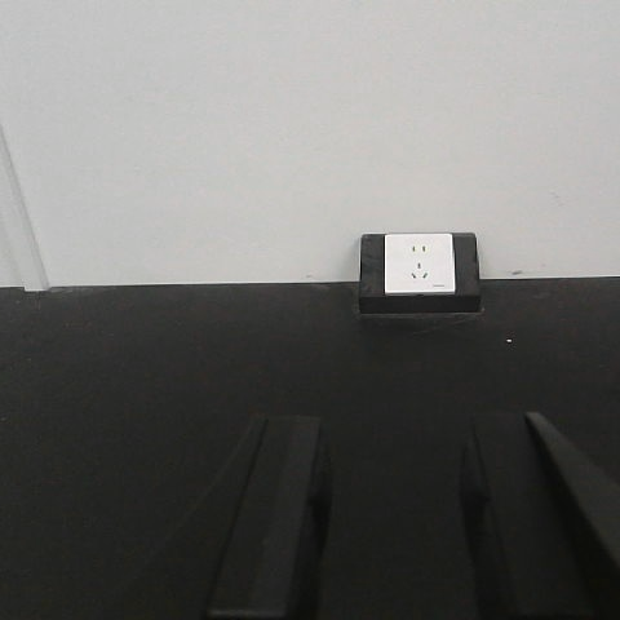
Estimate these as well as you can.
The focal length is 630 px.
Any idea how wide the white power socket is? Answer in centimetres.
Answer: 8.2 cm.
